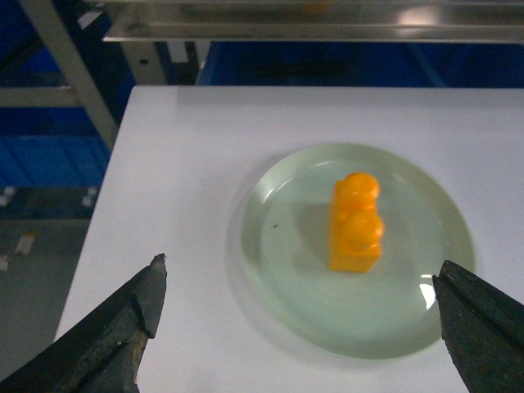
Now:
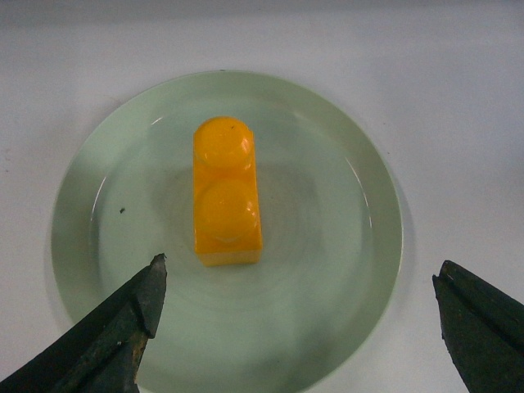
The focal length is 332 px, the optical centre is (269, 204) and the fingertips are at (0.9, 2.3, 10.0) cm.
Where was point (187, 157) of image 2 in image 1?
[319, 197]
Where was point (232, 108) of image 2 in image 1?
[352, 168]
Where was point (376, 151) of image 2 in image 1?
[454, 206]
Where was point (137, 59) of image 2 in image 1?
[287, 129]
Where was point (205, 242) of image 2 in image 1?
[346, 247]
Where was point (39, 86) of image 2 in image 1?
[224, 142]
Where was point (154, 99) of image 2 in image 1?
[301, 157]
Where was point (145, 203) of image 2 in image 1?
[290, 223]
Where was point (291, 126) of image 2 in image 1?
[391, 183]
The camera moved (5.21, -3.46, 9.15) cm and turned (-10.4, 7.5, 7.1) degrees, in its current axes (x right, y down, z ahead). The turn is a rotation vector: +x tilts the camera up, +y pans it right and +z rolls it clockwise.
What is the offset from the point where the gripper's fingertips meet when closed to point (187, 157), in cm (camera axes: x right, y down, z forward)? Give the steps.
Same point in image 1: (319, 197)
Lens distortion: small
Without the rotation = (319, 197) rotated by (10.4, -7.5, -7.1) degrees = (271, 133)
Disparity in x = 271 - 187 = 84 px
Pixels from centre = 271 - 269 = 2 px
Depth = (focal length · move right - pixels from centre · move ahead) / disparity = (332 · 5.21 - 2 · 9.15) / 84 = (1729.72 - 18.3) / 84 = 1711.42 / 84 = 20.4 cm
Right of the camera = (x - centre x) · depth / focal length = (187 - 269) · 20.4 / 332 = -5.0 cm
Down from the camera = (y - centre y) · depth / focal length = (157 - 204) · 20.4 / 332 = -2.9 cm
From the fingertips = (right, down, depth) - fingertips = (-5.0, -2.9, 20.4) - (0.9, 2.3, 10.0) = (-5.9, -5.2, 10.4) cm
If I closed now, would that point be between the fingertips? no
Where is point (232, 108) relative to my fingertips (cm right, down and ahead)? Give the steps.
Same point in image 1: (352, 168)
Lens distortion: small
Without the rotation = (352, 168) rotated by (10.4, -7.5, -7.1) degrees = (300, 99)
Disparity in x = 300 - 232 = 68 px
Pixels from centre = 300 - 269 = 31 px
Depth = (focal length · move right - pixels from centre · move ahead) / disparity = (332 · 5.21 - 31 · 9.15) / 68 = (1729.72 - 283.65) / 68 = 1446.07 / 68 = 21.3 cm
Right of the camera = (x - centre x) · depth / focal length = (232 - 269) · 21.3 / 332 = -2.4 cm
Down from the camera = (y - centre y) · depth / focal length = (108 - 204) · 21.3 / 332 = -6.2 cm
From the fingertips = (right, down, depth) - fingertips = (-2.4, -6.2, 21.3) - (0.9, 2.3, 10.0) = (-3.3, -8.5, 11.3) cm
If I closed now, would that point be between the fingertips? no
